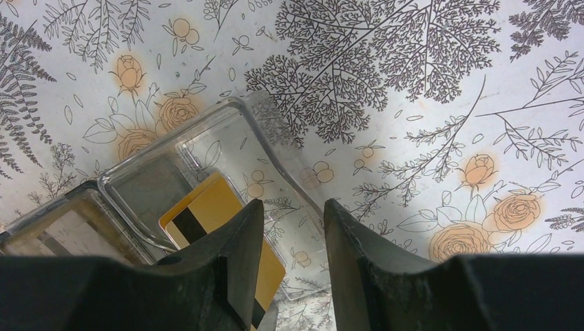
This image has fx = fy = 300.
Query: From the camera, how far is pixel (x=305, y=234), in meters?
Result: Estimated at 0.209 m.
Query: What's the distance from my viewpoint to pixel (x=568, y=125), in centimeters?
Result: The depth is 16.4 cm.
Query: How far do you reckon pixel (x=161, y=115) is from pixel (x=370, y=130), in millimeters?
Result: Looks like 131 mm.
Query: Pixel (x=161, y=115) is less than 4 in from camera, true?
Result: No.
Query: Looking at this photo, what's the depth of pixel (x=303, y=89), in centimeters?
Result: Pixel (x=303, y=89) sits about 17.3 cm away.
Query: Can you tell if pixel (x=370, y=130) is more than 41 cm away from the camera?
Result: No.
